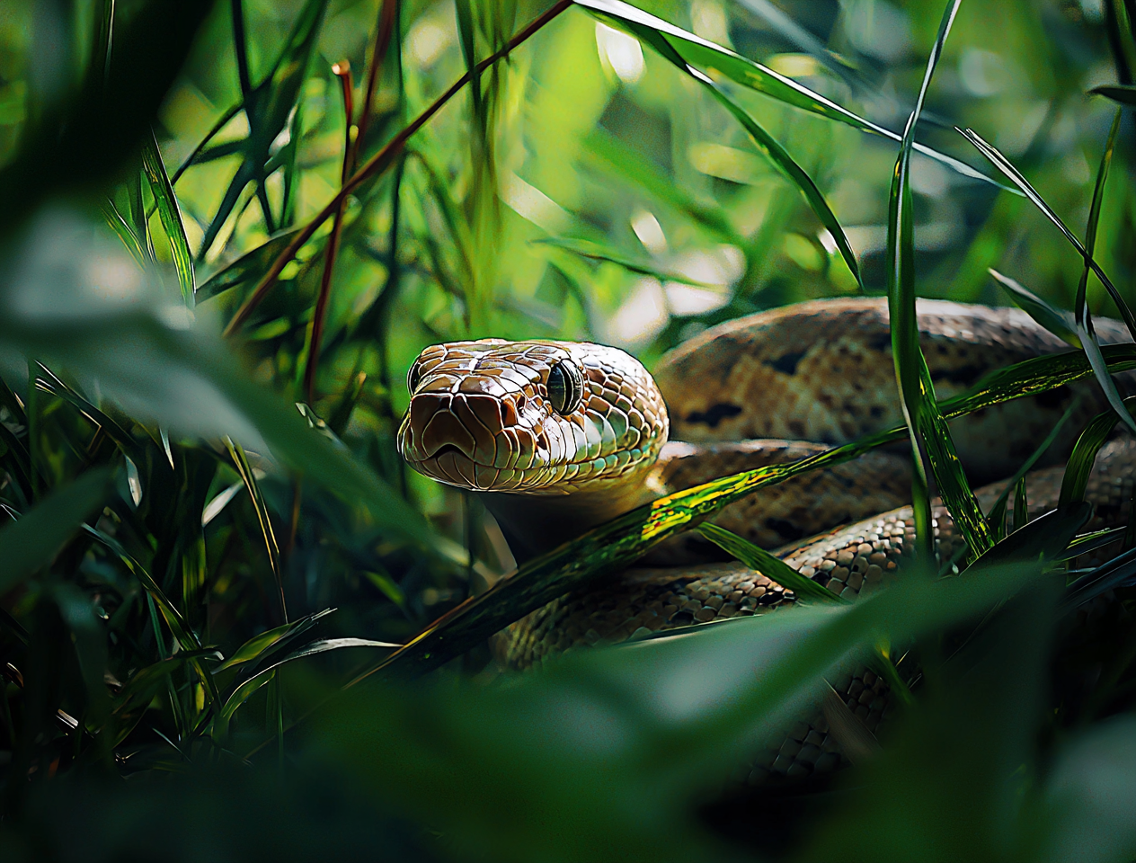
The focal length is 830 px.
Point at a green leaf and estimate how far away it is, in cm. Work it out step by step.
Location: (761, 146)
Edge pixels: (616, 0), (861, 289)
Apparent span = √((861 − 616)² + (289 − 0)²) = 379 px
Actual span ≈ 5.8 cm
Depth = focal length × actual span / apparent span = 830 × 5.8 / 379 = 12.7 cm
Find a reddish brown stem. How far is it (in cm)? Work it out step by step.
Location: (331, 244)
Edge pixels: (310, 402), (348, 64)
Apparent span = √((348 − 310)² + (402 − 64)²) = 340 px
Actual span ≈ 6.1 cm
Depth = focal length × actual span / apparent span = 830 × 6.1 / 340 = 14.9 cm
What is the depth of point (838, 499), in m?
0.209
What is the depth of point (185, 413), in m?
0.048
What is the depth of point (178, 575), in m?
0.119
